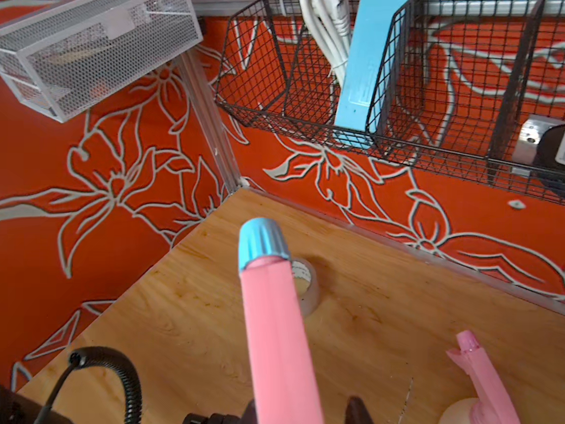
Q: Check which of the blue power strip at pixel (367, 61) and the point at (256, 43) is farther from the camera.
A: the point at (256, 43)
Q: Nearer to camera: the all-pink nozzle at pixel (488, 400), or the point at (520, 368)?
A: the all-pink nozzle at pixel (488, 400)
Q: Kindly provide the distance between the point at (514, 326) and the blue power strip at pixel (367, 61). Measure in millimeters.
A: about 405 millimeters
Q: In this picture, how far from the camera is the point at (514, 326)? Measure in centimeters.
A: about 46.7 centimeters
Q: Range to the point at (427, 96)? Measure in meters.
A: about 0.447 meters
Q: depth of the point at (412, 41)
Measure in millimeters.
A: about 420 millimeters
